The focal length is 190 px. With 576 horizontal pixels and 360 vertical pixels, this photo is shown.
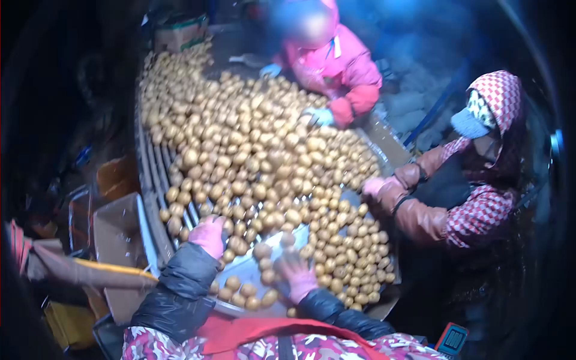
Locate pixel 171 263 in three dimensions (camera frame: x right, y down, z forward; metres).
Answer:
(-0.223, 0.174, 0.294)

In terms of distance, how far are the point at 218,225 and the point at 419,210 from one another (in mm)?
546

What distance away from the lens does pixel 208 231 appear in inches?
14.85

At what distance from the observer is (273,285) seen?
47.7cm

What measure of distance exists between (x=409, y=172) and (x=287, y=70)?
787 mm

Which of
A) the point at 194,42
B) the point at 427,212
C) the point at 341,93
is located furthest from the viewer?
the point at 194,42

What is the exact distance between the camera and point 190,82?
76.0cm

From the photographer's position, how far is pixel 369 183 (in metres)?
0.674

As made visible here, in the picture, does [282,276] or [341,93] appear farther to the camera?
[341,93]

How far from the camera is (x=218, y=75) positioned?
0.953 meters

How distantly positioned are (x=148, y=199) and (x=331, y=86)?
2.925ft

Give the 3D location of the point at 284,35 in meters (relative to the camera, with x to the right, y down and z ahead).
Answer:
(0.012, -0.721, 0.742)

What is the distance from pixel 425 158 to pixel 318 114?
0.505 meters

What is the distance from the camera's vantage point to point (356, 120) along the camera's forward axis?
1.067m

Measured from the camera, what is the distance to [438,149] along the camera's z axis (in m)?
0.568

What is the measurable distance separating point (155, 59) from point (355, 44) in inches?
53.32

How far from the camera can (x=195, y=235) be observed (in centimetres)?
37.2

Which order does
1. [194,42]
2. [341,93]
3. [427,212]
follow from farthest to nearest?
[194,42]
[341,93]
[427,212]

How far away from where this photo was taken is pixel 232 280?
17.59 inches

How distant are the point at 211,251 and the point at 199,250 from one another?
0.119 feet

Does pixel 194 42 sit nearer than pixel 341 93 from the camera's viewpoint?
No

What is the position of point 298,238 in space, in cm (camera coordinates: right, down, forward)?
(5.5, 20.4, 58.9)
